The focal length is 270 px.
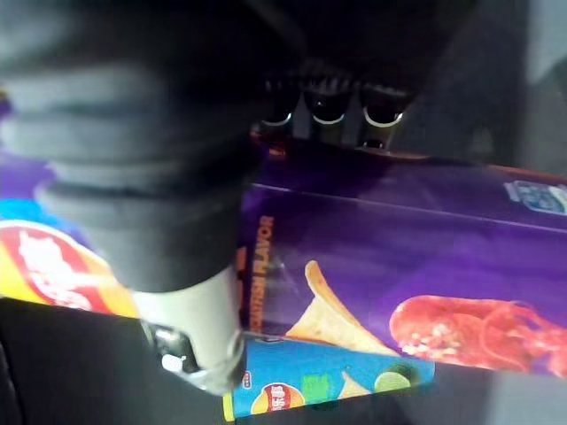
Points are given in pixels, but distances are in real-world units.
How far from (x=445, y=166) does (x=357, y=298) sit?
0.058 meters

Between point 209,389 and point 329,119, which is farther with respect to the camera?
point 329,119

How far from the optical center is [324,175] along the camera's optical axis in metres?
0.089

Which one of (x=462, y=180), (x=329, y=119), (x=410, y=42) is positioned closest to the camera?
(x=410, y=42)

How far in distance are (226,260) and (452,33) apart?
8.2cm

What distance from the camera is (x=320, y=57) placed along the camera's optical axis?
2.76 inches

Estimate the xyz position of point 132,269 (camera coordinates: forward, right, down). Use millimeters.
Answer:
(61, -33, 10)

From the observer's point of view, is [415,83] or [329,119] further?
[329,119]

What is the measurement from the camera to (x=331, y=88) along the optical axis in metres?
0.093

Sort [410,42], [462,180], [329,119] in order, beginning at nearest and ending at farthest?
[410,42], [462,180], [329,119]

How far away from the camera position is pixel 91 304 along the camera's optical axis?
0.093 meters

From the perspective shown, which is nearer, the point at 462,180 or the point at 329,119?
the point at 462,180

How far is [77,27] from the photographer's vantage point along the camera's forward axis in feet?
0.116

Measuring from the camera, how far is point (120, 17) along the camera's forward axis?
36mm

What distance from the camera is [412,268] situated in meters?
0.082

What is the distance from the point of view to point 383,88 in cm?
9.0

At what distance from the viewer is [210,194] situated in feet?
0.177

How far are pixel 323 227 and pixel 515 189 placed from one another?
0.232ft

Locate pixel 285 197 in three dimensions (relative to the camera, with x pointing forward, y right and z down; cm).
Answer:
(8.3, 0.3, -0.8)

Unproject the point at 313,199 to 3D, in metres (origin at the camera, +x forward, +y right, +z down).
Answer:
(0.083, 0.011, -0.007)

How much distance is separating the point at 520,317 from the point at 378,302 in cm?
4.4

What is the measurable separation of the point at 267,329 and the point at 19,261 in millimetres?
85

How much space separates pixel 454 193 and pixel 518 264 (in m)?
0.028
